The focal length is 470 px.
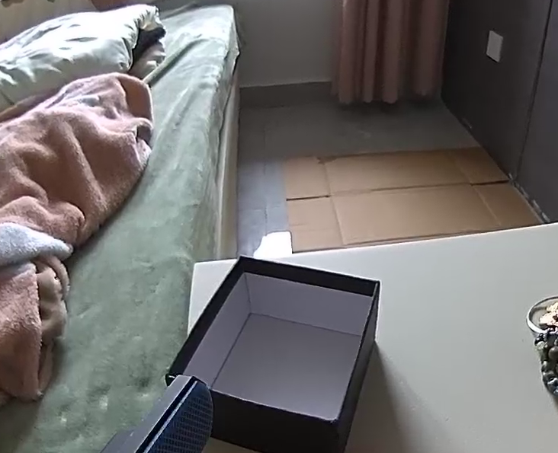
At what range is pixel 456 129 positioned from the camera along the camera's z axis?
1.608 m

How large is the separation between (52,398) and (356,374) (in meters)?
0.234

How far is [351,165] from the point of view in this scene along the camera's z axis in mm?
1442

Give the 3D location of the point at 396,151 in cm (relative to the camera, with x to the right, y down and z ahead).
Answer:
(37.8, -24.7, 149.4)

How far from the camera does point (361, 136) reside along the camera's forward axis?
62.81 inches

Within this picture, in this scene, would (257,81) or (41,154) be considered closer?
(41,154)

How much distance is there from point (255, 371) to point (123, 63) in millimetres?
689

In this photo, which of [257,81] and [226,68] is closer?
[226,68]

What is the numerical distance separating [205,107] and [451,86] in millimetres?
1258

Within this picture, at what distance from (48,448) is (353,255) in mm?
304

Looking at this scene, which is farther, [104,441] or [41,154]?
[41,154]

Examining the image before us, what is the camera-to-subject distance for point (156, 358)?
344mm

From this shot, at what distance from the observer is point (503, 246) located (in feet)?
1.330

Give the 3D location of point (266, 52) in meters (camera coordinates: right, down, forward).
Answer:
(-0.073, -0.668, 1.744)

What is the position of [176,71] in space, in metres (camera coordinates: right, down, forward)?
(-0.225, -0.317, 0.928)

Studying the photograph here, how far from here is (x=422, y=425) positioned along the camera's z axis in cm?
27.3

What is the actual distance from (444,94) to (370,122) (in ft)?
1.223

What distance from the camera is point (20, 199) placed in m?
0.430

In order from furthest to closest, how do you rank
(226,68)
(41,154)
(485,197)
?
(485,197)
(226,68)
(41,154)

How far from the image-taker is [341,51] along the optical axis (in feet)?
5.213

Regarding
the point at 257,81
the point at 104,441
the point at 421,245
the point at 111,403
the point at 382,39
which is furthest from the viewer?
the point at 257,81

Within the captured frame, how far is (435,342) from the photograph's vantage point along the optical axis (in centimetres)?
32.8

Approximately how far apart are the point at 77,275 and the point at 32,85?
20.57 inches
